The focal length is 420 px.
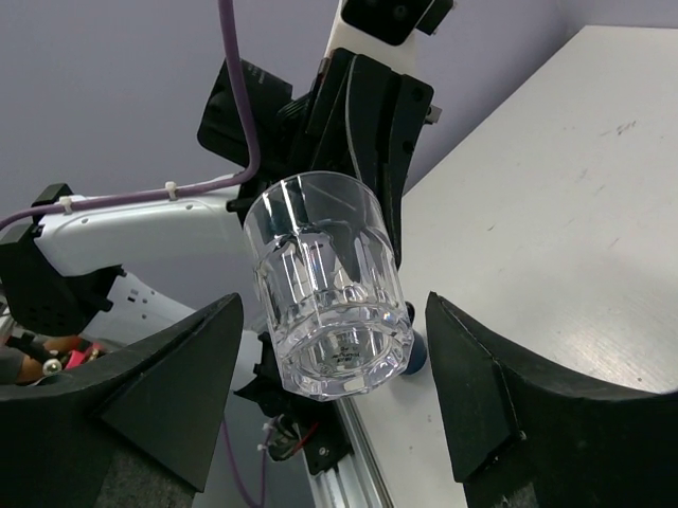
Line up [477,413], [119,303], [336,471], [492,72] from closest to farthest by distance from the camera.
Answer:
[477,413] < [119,303] < [336,471] < [492,72]

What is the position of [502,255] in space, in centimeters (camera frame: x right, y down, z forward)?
(21.2, 0.5, 56.7)

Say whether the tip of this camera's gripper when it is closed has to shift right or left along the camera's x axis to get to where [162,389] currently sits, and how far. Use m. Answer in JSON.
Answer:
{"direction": "left", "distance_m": 0.034}

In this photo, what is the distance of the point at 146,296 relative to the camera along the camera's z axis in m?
0.461

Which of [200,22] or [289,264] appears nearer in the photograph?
[289,264]

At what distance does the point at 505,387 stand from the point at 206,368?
77 millimetres

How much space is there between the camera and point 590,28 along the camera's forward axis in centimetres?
72.4

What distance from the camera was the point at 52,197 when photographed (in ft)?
1.234

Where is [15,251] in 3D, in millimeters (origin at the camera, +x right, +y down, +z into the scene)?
(-280, 0, 347)

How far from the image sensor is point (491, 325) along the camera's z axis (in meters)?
0.519

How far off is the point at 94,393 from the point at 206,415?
2.03 inches

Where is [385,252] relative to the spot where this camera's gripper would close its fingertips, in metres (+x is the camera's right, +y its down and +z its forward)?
(0.020, -0.018, 0.008)

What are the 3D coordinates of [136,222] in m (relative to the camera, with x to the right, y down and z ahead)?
(-0.181, -0.025, 0.354)

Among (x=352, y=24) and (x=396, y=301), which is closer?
(x=396, y=301)

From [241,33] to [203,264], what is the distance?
40.6 cm

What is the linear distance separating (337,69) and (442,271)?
0.443m

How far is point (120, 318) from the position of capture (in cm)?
43.1

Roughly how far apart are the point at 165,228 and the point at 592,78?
0.667 m

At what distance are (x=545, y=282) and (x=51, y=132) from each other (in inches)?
28.59

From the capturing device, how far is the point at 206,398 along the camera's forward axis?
0.112m

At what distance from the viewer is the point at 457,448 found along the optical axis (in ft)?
0.339

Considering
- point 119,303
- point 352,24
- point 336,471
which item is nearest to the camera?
point 352,24

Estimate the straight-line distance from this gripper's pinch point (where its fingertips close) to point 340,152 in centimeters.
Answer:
11.4

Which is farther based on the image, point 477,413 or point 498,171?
point 498,171

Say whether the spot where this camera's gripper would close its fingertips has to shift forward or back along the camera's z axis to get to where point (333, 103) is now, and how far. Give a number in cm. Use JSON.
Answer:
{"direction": "forward", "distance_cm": 8.2}

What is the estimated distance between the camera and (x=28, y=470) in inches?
2.22

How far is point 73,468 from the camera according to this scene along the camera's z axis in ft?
0.206
